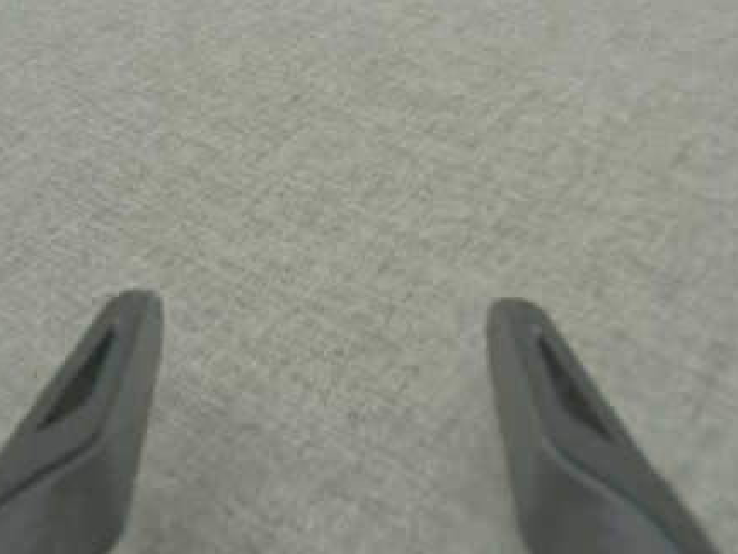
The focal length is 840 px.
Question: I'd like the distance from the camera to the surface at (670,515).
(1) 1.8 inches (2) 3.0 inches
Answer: (2) 3.0 inches

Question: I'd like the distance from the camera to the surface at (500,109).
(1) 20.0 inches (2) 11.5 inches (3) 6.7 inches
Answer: (3) 6.7 inches

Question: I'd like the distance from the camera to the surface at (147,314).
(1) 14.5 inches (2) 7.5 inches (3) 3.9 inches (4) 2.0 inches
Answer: (3) 3.9 inches

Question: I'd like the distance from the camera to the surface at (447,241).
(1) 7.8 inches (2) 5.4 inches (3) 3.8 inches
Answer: (2) 5.4 inches

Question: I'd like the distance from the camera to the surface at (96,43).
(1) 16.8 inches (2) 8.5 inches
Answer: (2) 8.5 inches

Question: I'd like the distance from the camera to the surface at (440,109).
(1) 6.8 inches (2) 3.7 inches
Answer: (1) 6.8 inches

